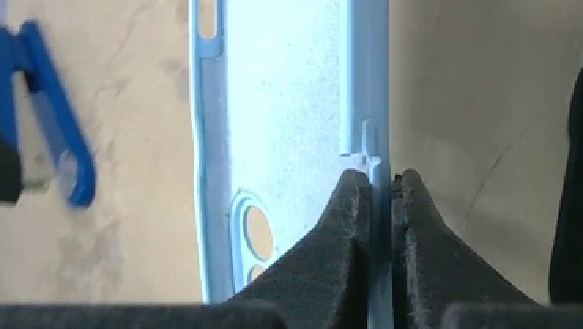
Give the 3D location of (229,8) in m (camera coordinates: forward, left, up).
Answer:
(0.191, 0.017, 0.043)

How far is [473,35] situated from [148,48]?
0.210 meters

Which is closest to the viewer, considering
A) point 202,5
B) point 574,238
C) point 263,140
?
point 574,238

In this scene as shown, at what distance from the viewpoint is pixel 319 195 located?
16.5 centimetres

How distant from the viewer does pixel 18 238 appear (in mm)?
544

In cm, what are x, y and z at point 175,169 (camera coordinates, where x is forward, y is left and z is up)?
(34.0, 5.4, -0.2)

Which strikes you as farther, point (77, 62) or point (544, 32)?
point (77, 62)

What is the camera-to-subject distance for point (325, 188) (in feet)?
0.534

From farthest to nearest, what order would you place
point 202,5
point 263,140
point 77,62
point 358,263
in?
1. point 77,62
2. point 202,5
3. point 263,140
4. point 358,263

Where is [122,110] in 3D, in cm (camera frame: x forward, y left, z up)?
(38.7, 9.0, 3.0)

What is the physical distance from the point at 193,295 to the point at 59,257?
17.7 cm

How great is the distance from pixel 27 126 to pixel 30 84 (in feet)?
0.149

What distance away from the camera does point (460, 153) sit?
0.645 feet

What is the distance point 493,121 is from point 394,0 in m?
0.055

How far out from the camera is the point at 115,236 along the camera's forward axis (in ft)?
1.306

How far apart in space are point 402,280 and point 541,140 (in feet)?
0.340

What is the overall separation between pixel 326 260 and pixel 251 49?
10.0 cm

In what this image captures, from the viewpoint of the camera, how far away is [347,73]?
135mm

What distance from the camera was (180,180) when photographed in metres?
0.336

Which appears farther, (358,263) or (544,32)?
(544,32)

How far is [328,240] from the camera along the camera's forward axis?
0.339 feet

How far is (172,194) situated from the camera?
343 millimetres

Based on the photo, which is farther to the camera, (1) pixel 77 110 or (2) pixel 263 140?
(1) pixel 77 110
